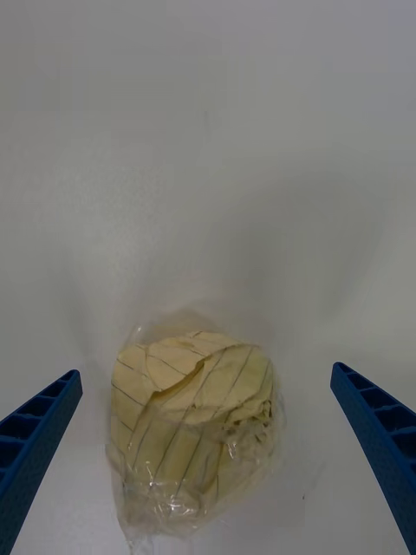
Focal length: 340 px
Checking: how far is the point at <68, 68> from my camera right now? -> I'd say 0.133 m.
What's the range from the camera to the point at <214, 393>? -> Roughly 0.100 m from the viewpoint.
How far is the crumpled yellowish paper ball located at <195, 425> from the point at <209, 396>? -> approx 0.009 m
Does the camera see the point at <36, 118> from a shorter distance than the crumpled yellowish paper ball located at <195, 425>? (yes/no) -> no
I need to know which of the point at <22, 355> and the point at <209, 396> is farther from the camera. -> I'd go with the point at <22, 355>.
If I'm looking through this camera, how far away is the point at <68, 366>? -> 0.149 m from the camera.
